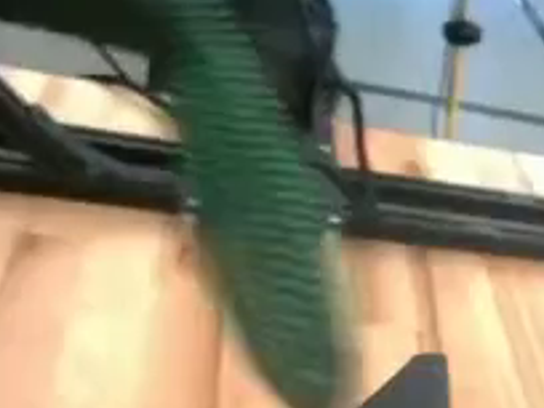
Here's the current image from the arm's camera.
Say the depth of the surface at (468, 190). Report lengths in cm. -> 74.2
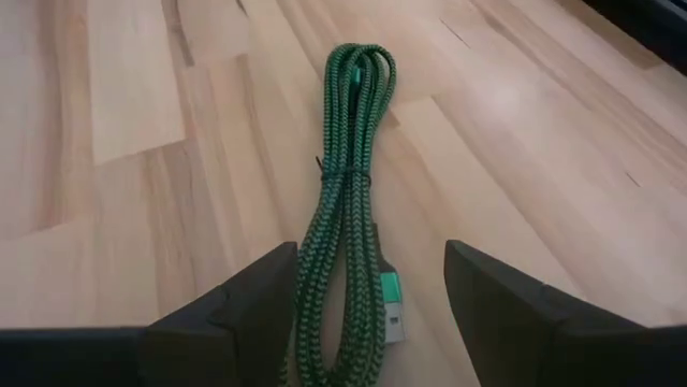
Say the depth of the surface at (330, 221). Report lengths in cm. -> 12.9
